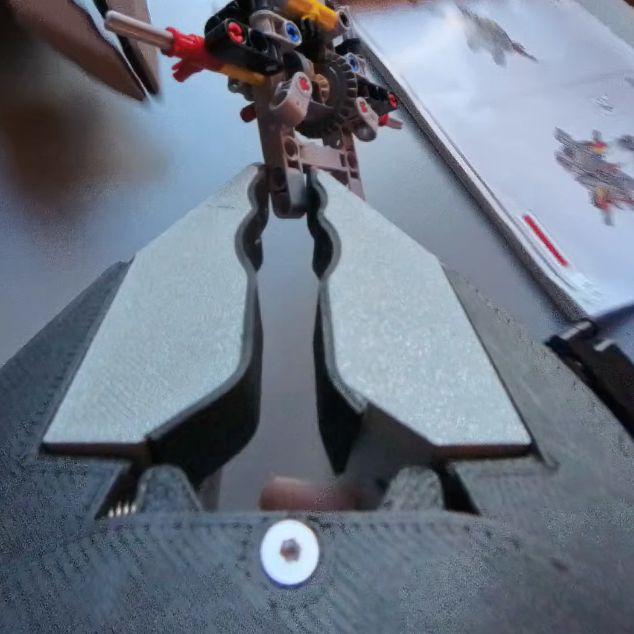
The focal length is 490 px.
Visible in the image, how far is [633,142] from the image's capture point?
0.928 feet

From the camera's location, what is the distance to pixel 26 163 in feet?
0.701

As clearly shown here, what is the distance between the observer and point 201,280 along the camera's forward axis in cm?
9.1

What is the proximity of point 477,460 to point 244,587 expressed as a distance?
33 millimetres

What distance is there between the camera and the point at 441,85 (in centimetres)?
27.8

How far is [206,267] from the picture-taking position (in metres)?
0.094

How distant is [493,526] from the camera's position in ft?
0.195

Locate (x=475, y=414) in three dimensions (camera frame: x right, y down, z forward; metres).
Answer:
(0.022, 0.012, 0.074)

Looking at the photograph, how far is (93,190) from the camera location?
0.703 feet

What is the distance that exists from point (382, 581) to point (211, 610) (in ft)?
0.054

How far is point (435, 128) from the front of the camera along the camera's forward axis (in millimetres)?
260

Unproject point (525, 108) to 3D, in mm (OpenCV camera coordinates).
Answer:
(125, -129, 281)

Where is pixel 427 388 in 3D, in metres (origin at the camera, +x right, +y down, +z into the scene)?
(0.016, 0.009, 0.076)

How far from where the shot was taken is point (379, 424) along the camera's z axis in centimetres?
7.2
